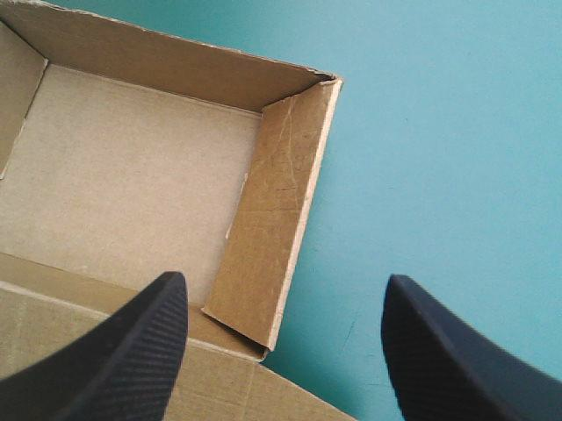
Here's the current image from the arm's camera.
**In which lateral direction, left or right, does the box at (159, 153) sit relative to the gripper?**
Left

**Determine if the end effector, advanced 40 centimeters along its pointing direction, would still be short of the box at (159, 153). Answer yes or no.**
No

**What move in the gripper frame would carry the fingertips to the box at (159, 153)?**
Left by 10.8 centimeters; down by 3.1 centimeters; forward by 26.4 centimeters

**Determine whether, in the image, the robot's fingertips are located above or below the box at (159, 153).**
Below

